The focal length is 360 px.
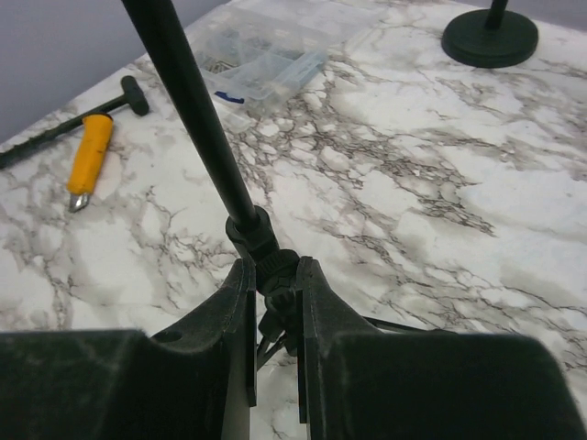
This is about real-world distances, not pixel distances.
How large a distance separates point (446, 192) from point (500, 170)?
59 millimetres

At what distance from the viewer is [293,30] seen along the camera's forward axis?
1.732 feet

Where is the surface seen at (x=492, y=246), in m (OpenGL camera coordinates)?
(0.163, -0.020, -0.296)

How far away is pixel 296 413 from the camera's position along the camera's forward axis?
248 mm

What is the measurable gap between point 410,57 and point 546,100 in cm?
16.4

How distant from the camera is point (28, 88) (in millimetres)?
501

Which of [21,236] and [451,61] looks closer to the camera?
[21,236]

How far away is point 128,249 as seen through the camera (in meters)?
0.347

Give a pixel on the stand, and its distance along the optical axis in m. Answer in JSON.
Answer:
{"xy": [197, 120], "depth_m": 0.100}

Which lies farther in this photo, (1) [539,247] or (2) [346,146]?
(2) [346,146]

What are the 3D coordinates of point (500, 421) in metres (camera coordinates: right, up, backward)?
(0.017, -0.016, -0.029)

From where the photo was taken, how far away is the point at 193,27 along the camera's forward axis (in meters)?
0.578

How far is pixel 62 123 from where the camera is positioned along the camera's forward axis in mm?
453

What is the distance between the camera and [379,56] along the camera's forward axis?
46.4 cm

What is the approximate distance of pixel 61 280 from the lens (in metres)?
0.340

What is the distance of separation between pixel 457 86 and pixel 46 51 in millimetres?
546

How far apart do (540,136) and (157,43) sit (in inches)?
15.31

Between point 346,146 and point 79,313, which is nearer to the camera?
point 79,313
